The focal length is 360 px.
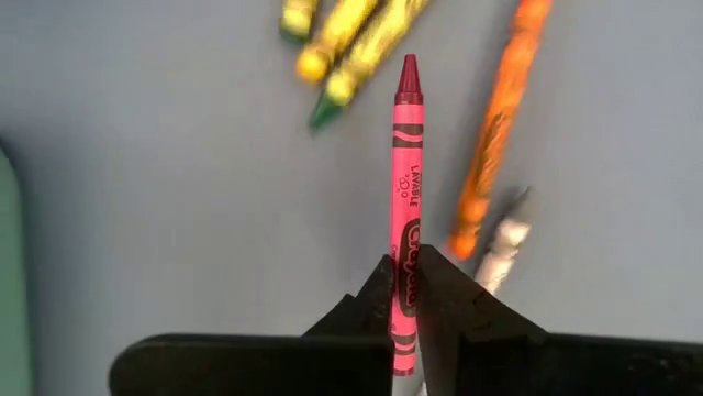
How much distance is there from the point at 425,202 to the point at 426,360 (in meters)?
0.057

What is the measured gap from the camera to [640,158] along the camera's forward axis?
0.120 m

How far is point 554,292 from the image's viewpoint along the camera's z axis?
128 mm

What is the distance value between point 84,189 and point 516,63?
0.479ft

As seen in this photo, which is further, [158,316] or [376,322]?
[158,316]

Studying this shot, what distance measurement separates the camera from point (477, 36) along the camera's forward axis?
0.112m

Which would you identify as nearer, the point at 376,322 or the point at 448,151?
the point at 376,322

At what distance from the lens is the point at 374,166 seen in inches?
4.68

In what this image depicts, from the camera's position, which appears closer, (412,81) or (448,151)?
(412,81)

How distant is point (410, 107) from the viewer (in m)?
0.090

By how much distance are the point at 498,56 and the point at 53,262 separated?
0.166m

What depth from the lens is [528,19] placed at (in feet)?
0.344

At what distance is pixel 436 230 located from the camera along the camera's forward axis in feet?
0.403

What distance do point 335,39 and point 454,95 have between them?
1.63 inches

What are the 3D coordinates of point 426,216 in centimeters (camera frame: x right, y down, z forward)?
(2.5, 0.5, 12.2)

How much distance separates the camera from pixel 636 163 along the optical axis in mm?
120

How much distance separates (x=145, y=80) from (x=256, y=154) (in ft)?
0.138

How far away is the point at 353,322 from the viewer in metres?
0.061

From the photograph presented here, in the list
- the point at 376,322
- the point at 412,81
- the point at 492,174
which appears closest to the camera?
the point at 376,322

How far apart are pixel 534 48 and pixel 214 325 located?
0.140 metres

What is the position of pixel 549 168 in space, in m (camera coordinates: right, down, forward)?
(0.066, -0.011, 0.120)

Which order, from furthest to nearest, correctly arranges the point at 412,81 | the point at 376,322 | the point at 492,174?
the point at 492,174 > the point at 412,81 > the point at 376,322

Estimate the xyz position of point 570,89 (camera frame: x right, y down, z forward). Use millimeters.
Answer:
(71, -37, 115)
